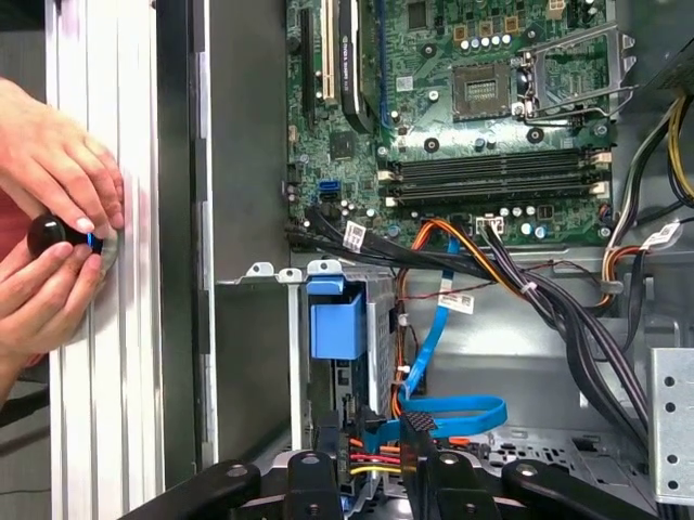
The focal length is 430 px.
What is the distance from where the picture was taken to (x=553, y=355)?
327 millimetres

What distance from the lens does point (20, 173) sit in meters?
0.39

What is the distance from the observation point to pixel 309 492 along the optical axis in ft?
0.31

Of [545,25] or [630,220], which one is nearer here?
[630,220]

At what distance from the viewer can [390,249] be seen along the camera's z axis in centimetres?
27.5

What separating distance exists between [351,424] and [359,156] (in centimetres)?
21.8

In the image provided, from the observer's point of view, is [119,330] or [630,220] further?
[119,330]

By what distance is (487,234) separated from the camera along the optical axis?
0.29 meters

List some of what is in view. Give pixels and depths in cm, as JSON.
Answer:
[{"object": "disk", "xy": [343, 380], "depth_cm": 21.2}, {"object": "small black knob", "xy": [49, 232], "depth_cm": 39.1}]

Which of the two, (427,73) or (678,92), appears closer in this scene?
(678,92)

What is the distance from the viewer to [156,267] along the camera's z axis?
1.409ft

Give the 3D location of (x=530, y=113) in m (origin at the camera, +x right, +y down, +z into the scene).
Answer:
(0.136, -0.111, 0.312)

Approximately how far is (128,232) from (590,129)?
16.62 inches

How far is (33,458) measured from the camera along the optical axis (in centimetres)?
111.1

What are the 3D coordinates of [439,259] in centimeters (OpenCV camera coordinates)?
(6.1, -0.3, 27.6)

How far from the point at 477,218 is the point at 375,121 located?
10.7 cm

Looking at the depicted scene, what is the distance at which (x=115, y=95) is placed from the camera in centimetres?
44.2

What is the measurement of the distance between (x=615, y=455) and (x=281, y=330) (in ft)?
0.86
